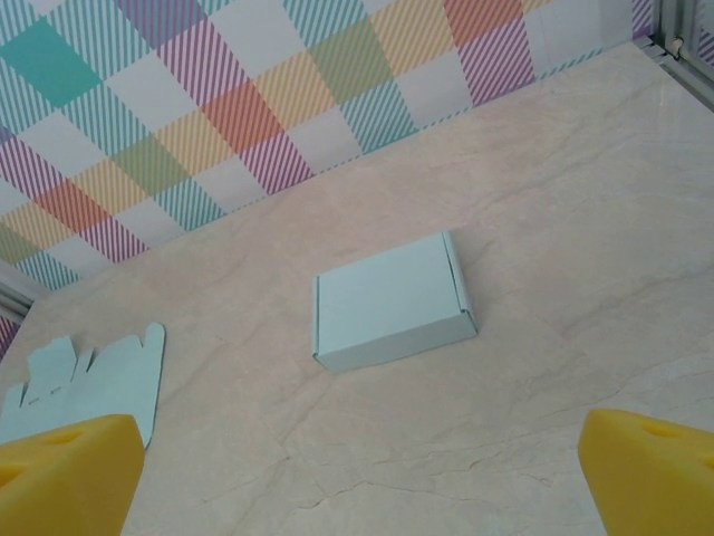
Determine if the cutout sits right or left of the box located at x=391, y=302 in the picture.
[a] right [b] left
[b] left
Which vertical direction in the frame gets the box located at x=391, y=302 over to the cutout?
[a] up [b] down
[b] down
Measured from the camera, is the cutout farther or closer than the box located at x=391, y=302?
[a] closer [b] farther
[b] farther
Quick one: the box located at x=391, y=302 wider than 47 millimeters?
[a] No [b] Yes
[b] Yes
